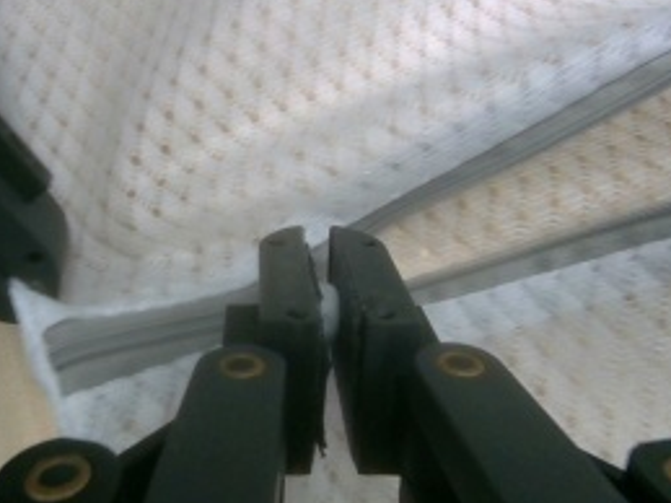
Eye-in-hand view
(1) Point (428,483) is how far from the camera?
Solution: 0.069m
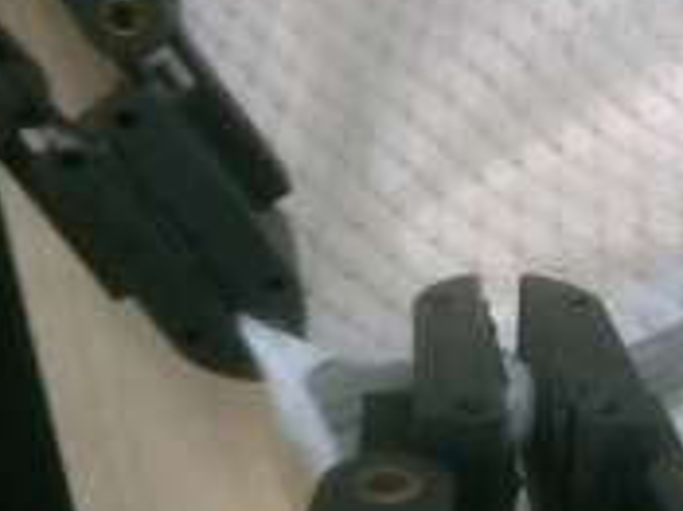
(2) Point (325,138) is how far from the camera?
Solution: 0.148m
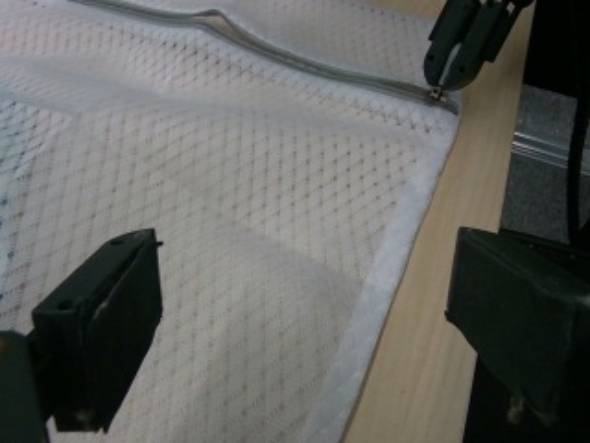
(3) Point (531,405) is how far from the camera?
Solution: 0.072m
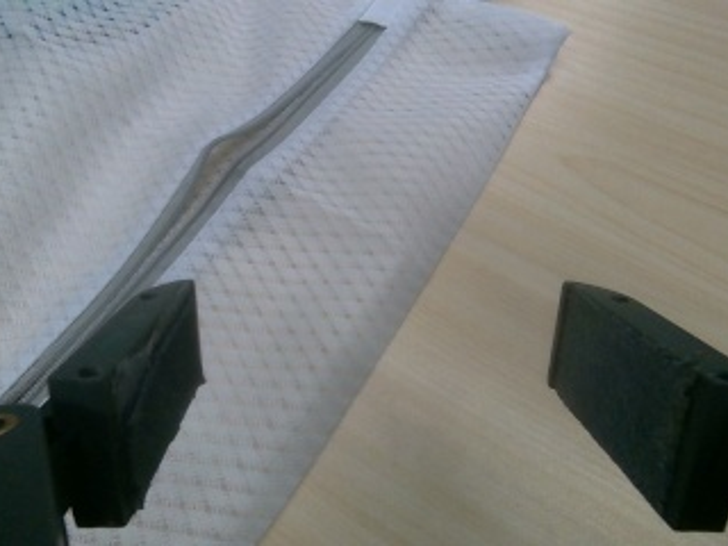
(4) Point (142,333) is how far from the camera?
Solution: 0.073m
